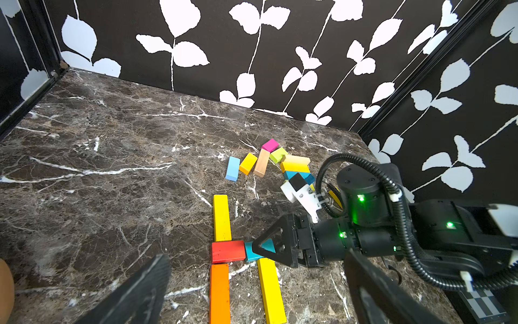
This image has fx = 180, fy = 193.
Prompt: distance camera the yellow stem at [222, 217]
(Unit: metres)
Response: 0.359

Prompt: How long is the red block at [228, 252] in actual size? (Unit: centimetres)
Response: 6.0

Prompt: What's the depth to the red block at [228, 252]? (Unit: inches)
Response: 12.7

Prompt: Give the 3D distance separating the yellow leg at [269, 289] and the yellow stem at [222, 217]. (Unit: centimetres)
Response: 14.4

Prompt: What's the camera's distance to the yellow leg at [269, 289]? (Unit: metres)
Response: 0.309

